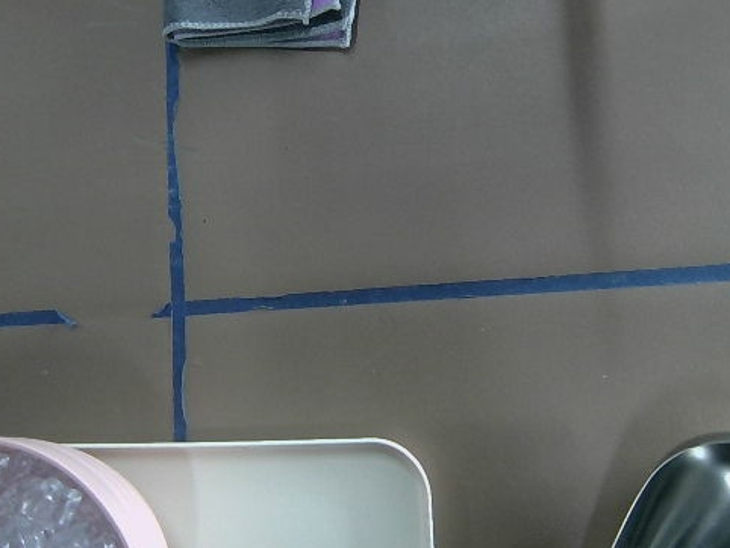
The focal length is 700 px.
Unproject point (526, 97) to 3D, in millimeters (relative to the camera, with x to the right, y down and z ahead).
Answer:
(101, -111, 433)

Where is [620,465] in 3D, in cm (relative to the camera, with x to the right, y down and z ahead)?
(14.9, 11.2, 41.2)

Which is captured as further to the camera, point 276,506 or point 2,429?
point 2,429

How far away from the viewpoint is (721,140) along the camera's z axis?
1.343 feet

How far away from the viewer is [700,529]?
0.369 m

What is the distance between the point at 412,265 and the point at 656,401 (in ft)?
0.540

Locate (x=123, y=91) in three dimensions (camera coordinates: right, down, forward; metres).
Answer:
(-0.169, -0.128, 0.490)

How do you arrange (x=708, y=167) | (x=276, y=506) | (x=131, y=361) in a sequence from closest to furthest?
(x=708, y=167) < (x=276, y=506) < (x=131, y=361)

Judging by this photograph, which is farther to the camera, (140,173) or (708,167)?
(140,173)

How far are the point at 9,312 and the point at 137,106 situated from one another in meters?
0.171

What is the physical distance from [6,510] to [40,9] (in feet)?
1.130

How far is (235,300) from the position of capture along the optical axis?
0.465 metres

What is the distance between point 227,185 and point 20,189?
15.7cm

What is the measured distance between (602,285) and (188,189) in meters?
0.276

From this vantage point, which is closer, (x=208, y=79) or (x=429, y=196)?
(x=429, y=196)

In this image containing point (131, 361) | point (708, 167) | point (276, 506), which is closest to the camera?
point (708, 167)

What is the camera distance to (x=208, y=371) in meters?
0.466

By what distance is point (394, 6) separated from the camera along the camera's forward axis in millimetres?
454

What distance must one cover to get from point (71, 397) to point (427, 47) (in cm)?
33.5

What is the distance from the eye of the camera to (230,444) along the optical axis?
456mm

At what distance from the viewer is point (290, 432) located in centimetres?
45.2

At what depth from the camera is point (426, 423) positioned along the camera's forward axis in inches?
17.15

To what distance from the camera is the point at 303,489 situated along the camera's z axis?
445 mm
